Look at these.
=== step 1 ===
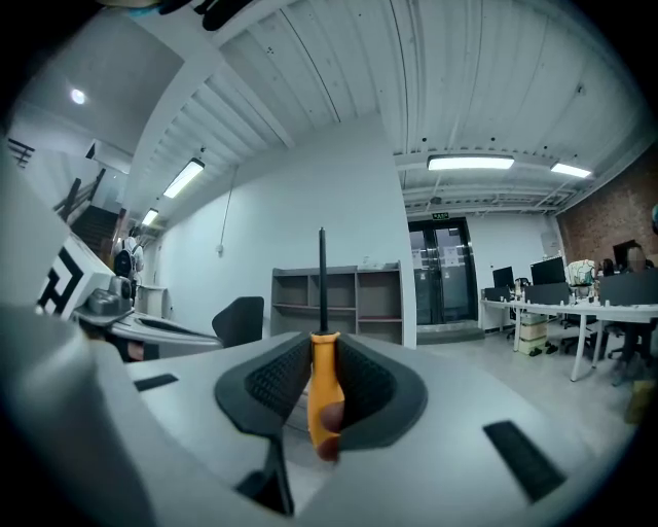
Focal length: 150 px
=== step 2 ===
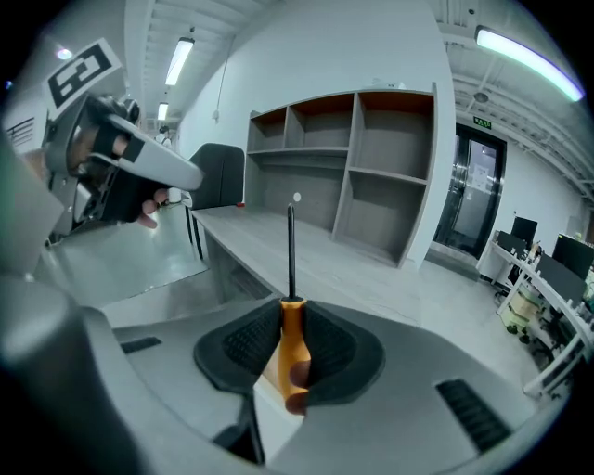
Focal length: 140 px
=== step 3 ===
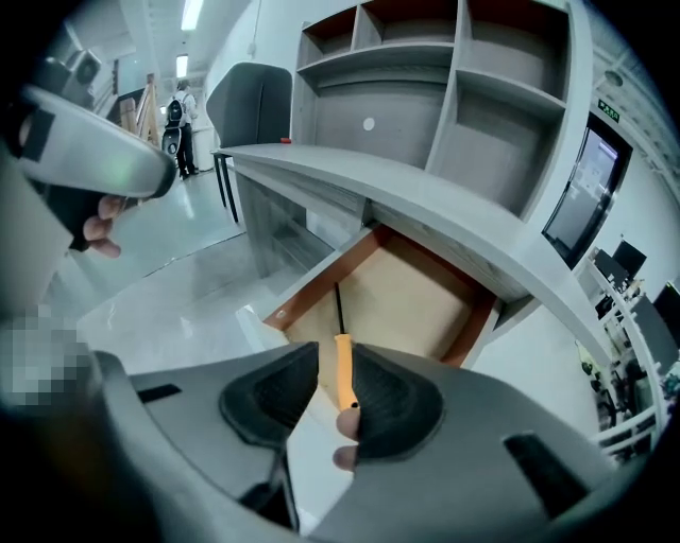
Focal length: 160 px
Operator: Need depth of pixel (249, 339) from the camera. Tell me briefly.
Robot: 0.130 m from the camera.
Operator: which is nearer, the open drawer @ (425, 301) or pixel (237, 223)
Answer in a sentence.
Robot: It looks like the open drawer @ (425, 301) is nearer.
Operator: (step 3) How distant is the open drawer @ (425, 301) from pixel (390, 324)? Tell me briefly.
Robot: roughly 0.061 m
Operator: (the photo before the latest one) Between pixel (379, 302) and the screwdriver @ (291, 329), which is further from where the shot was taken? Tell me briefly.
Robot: Probably pixel (379, 302).
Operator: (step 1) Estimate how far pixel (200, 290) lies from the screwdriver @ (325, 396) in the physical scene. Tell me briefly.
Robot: 2.358 m
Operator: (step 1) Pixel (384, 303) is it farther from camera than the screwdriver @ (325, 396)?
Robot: Yes.
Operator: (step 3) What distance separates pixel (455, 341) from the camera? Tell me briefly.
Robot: Approximately 0.171 m.
